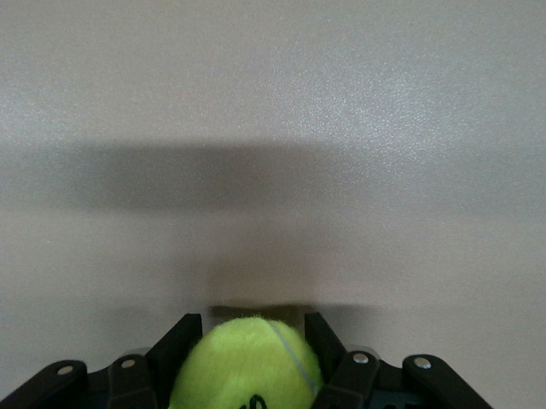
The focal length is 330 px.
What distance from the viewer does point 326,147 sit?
0.136 metres

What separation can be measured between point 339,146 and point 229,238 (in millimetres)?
61

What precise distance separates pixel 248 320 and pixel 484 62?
0.449 ft

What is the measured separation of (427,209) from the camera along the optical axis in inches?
5.46

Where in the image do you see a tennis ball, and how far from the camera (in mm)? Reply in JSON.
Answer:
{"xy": [248, 365], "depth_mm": 114}

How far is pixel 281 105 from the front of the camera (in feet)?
0.437

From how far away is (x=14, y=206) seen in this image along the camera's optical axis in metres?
0.145

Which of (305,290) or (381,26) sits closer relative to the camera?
(381,26)

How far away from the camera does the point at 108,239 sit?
0.479 ft

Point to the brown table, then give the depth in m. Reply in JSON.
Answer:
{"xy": [273, 112], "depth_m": 0.134}

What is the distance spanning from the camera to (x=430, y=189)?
13.7 cm

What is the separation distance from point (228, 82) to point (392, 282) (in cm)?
11.0

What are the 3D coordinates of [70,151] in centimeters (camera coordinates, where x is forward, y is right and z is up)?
(13.9, -8.7, 2.3)

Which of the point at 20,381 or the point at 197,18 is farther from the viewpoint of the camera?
the point at 20,381

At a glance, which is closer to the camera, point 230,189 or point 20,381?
point 230,189

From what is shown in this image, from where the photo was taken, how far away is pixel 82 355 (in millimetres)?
159

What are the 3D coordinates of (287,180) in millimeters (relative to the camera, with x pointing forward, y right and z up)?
(139, 5, 11)

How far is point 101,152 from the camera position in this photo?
5.47 inches

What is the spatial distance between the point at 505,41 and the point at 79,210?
187 mm
